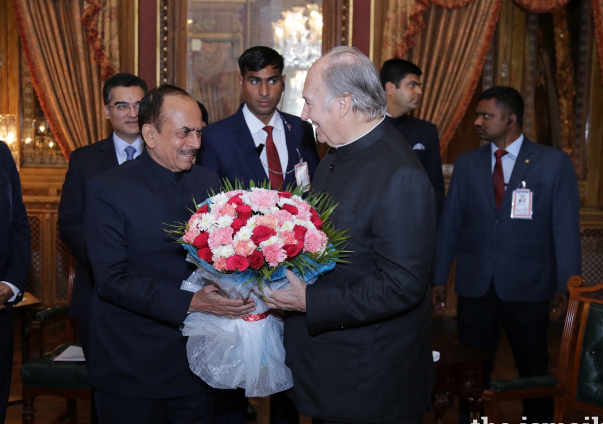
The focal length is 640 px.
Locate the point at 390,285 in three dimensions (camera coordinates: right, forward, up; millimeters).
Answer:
(263, 1898, -218)

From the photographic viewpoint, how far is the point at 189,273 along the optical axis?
2.39 meters

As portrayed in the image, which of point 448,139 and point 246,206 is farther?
point 448,139

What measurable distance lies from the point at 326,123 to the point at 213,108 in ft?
13.2

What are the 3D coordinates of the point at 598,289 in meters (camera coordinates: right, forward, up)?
(1.35, 2.93, -0.35)

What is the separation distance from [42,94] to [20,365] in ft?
7.81

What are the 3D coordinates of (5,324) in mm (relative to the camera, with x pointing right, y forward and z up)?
(-1331, 2853, -508)

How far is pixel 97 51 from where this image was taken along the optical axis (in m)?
5.52

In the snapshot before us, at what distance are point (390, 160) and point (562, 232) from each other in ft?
6.15

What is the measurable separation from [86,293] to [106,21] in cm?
317

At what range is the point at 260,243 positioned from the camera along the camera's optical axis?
189 centimetres

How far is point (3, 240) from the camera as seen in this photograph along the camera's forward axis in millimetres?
2840

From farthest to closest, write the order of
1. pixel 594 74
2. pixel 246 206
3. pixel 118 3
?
pixel 594 74, pixel 118 3, pixel 246 206

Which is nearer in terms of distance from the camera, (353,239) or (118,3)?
(353,239)

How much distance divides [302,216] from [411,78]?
2.48m

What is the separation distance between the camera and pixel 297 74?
594 cm

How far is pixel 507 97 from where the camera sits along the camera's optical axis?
3658 millimetres

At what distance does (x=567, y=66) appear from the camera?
7.20 m

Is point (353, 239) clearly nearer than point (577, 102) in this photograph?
Yes

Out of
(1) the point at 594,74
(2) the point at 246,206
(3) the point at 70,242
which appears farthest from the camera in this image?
(1) the point at 594,74

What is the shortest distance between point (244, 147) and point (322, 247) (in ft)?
5.05

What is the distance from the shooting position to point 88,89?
5706mm

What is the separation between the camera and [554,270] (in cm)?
358
